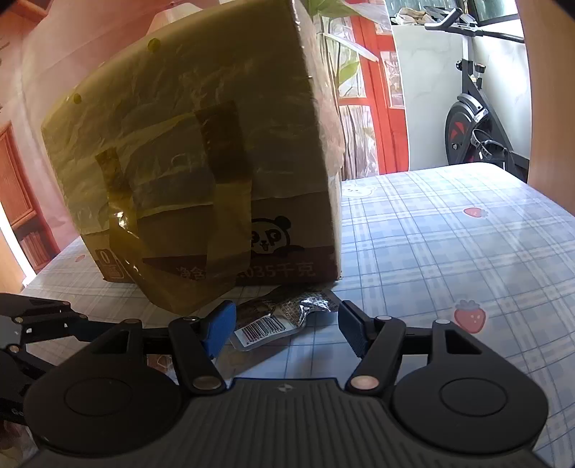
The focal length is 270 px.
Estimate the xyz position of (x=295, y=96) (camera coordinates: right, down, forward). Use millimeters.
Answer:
(6, -84, 142)

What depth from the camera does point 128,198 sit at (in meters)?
0.198

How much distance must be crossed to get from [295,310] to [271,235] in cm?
5.7

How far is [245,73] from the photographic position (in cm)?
13.7

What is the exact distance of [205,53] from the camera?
131mm

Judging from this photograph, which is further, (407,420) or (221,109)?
(221,109)

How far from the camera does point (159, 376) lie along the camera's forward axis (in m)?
0.054

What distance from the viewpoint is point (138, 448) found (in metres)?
0.033

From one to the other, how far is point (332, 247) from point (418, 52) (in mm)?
1563

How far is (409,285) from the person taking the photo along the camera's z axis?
19.0cm

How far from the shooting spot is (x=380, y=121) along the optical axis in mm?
563

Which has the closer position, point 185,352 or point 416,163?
point 185,352

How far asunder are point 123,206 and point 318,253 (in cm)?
16.8

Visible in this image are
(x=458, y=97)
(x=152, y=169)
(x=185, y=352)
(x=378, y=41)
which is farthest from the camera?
(x=458, y=97)

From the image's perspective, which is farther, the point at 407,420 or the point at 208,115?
the point at 208,115

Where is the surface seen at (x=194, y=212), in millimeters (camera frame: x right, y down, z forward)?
(-69, -21, 195)

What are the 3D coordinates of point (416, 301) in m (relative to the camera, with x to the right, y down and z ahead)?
(0.095, 0.045, 0.174)

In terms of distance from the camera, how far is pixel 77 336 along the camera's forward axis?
159mm

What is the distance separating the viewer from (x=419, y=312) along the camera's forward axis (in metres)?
0.165

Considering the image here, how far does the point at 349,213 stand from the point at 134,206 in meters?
0.232

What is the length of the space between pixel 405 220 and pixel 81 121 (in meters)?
0.334

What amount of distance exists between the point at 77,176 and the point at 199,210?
0.148m

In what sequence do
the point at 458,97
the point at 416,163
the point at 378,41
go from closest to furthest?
the point at 378,41, the point at 458,97, the point at 416,163
